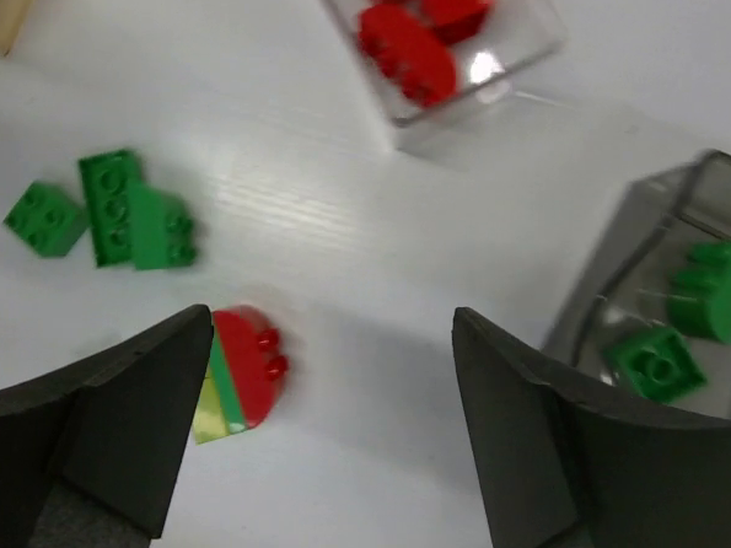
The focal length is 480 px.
### In the camera view, is neither 'the gripper is right of the green lego at <44, 219>' nor 'the green lego at <44, 219> is left of the gripper' false? Answer in JSON.
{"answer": "yes"}

### Nudging the green lego at <44, 219> so it sits further from the image's vertical centre line means moving it which way, left or right? Answer in JSON.
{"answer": "left"}

